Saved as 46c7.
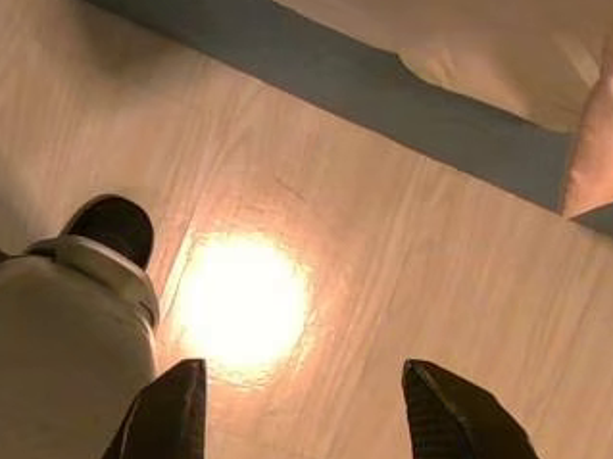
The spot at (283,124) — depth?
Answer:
625 millimeters.
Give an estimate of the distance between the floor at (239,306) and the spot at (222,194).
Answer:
92 millimeters.
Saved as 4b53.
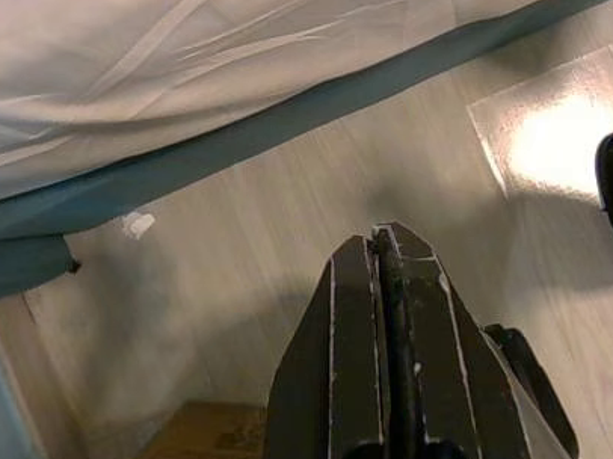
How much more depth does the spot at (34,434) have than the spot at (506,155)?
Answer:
102 millimeters.
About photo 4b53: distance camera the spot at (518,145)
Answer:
637 millimeters.
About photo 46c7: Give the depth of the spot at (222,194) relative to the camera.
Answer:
620 millimeters.
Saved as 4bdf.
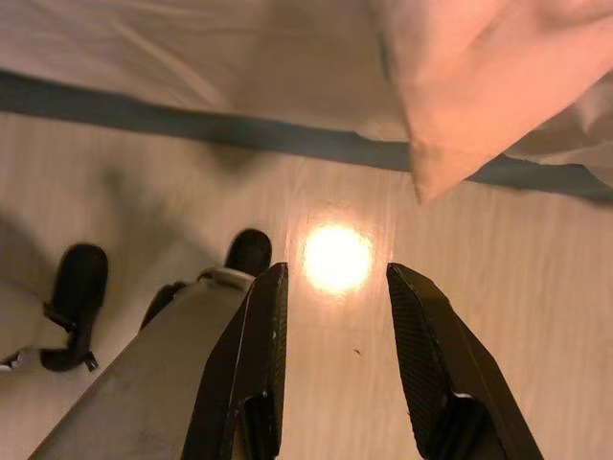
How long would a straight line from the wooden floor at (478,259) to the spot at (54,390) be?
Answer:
730 millimeters.
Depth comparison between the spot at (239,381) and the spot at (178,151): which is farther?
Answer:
The spot at (178,151).
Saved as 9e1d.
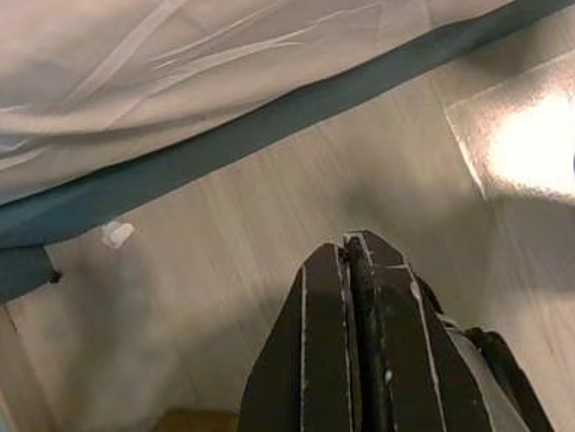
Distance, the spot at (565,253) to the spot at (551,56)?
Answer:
205 millimeters.
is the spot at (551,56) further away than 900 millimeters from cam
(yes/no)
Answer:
No.
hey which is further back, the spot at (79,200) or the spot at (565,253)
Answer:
The spot at (565,253).
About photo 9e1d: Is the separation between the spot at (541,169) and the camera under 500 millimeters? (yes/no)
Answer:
No.
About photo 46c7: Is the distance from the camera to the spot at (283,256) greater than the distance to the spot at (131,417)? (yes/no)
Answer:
Yes.
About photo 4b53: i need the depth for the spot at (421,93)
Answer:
644 millimeters.
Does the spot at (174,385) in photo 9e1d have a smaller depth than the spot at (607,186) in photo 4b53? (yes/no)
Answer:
No.
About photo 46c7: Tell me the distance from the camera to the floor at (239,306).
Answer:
634 millimeters.
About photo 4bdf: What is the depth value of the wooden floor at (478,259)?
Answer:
674 millimeters.
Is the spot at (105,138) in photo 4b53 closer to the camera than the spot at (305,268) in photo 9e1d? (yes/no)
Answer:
No.
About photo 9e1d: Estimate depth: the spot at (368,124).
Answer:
655 millimeters.
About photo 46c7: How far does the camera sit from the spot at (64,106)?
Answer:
589 millimeters.
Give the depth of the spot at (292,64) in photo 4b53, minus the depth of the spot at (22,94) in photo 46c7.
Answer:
-211 millimeters.
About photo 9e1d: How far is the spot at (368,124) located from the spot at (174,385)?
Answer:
386 millimeters.
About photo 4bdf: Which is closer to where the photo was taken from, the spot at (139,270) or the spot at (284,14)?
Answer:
The spot at (284,14).
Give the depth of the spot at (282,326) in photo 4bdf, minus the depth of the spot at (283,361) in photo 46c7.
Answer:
-557 millimeters.
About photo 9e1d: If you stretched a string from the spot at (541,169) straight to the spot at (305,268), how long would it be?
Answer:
607 millimeters.
